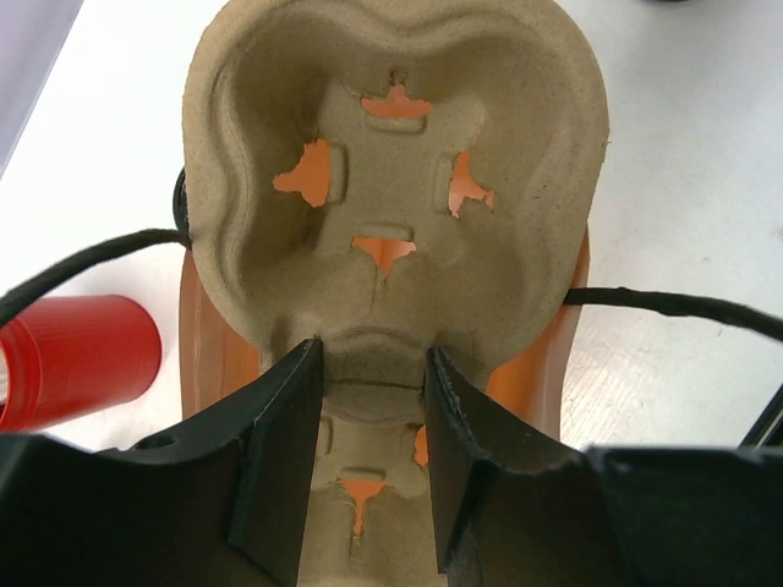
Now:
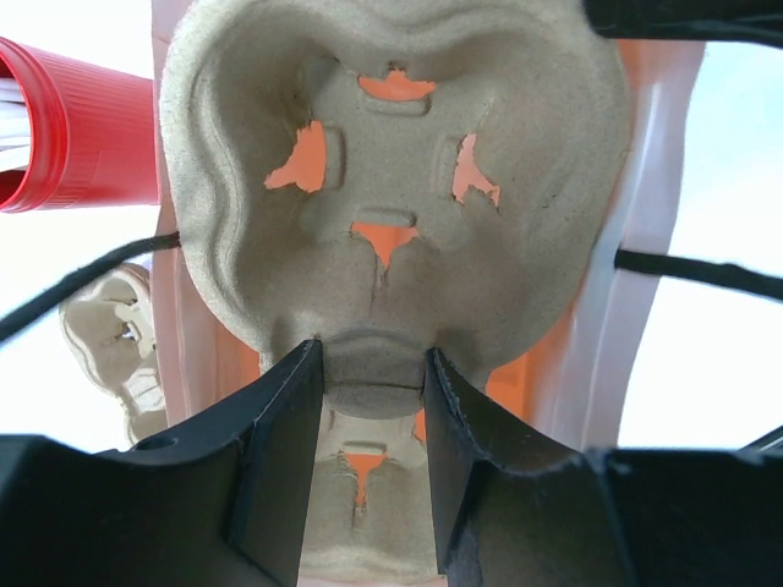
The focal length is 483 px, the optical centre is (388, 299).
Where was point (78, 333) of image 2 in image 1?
hidden
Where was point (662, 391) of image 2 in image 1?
[626, 444]
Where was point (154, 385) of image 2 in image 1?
hidden
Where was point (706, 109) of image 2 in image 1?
hidden
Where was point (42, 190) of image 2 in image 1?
[20, 418]
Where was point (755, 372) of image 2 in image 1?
[694, 401]
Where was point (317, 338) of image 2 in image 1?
moved
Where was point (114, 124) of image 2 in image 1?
[80, 342]
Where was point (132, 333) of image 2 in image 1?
hidden
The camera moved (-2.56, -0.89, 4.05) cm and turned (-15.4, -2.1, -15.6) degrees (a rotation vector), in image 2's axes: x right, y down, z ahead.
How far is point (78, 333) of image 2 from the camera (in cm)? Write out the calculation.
Same point in image 1: hidden, so can't triangulate
Depth ≈ 41.4 cm
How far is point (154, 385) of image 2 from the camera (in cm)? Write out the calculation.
Same point in image 1: hidden, so can't triangulate
Depth ≈ 40.0 cm
